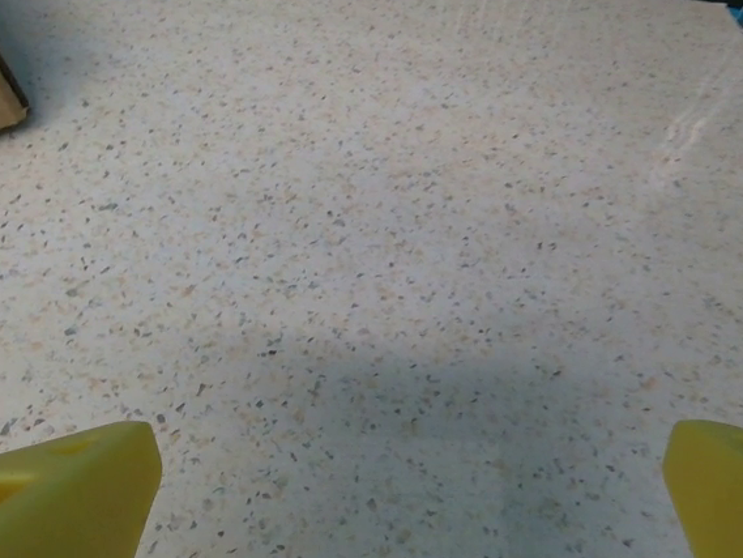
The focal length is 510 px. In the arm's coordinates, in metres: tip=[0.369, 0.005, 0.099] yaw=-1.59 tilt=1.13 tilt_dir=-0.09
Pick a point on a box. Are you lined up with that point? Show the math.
Box: pixel (4, 101)
Where the gripper would land, going straight down: (371, 535)
Offset right in the picture ≈ -0.173 m
Offset up in the picture ≈ 0.166 m
Picture right, in the arm's axes = (cos(yaw), sin(yaw)) = (cos(-1.59), sin(-1.59)) = (-0.019, -1.000)
Picture up, in the arm's axes = (-sin(yaw), cos(yaw)) = (1.000, -0.019)
Move = offset right × picture right + offset up × picture up = -0.173 × (-0.019, -1.000) + 0.166 × (1.000, -0.019) = (0.169, 0.170) m
Goal = tip + move = (0.369, 0.005) + (0.169, 0.170) = (0.538, 0.175) m
Length of the move = √(0.169² + 0.170²) = 0.240 m
Lined up (within 0.02 m)? 0.240 ≥ 0.02, so no
